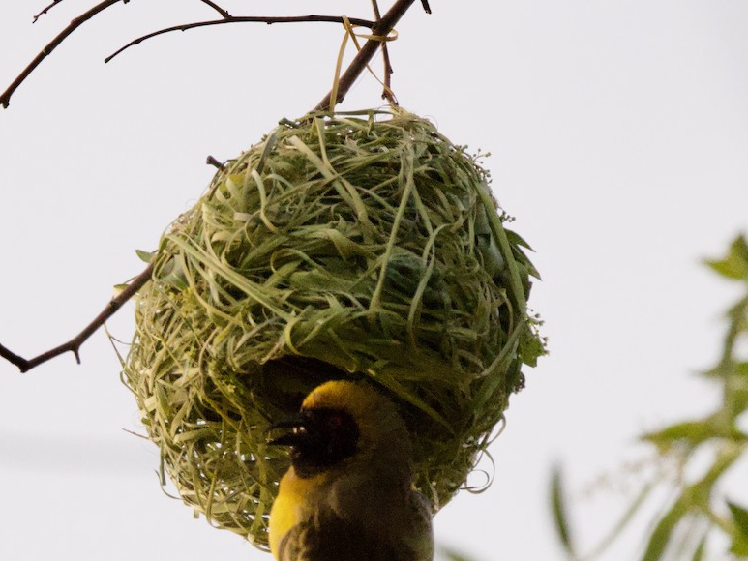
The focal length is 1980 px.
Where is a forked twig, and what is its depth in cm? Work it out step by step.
Pixel: (233, 21)
Edge pixels: (104, 59), (371, 21)
Size in pixels = √((371 − 104)² + (59 − 21)²) = 270 px
Physical size ≈ 11.9 cm
Depth = focal length × physical size ÷ size in pixels = 1980 × 11.9 ÷ 270 = 87.3 cm
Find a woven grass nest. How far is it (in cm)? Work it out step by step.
Pixel: (329, 307)
Edge pixels: (148, 426), (493, 199)
Size in pixels = √((493 − 148)² + (426 − 199)²) = 413 px
Physical size ≈ 16.5 cm
Depth = focal length × physical size ÷ size in pixels = 1980 × 16.5 ÷ 413 = 79.1 cm
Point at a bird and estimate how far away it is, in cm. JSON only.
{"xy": [349, 519], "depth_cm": 75.9}
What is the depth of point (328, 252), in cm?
77.8
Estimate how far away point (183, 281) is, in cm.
80.0
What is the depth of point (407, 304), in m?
0.77
